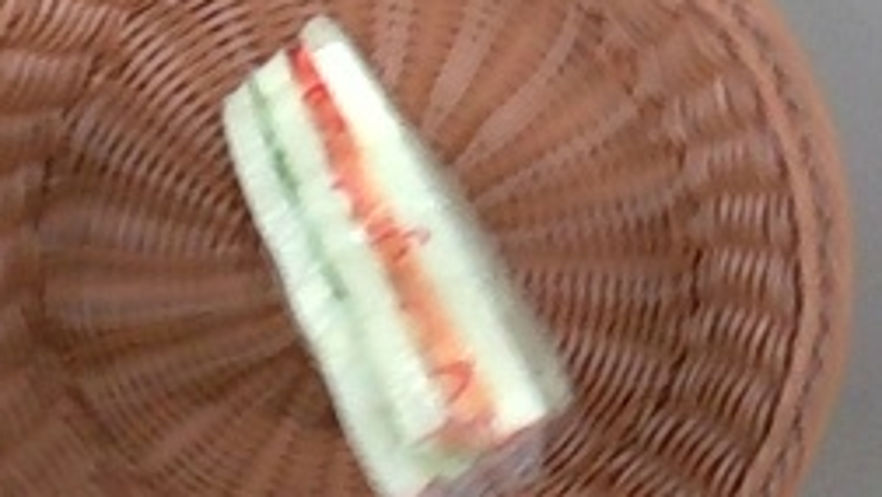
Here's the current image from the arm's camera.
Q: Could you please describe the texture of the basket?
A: The basket has a woven, wicker-like texture with strands fanning out from the middle.
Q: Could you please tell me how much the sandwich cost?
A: Sorry, the photo can't show that.
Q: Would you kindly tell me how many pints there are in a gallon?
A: There are eight pints.
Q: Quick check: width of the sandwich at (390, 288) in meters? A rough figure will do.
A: 0.06
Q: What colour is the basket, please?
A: The basket is a reddish brown.
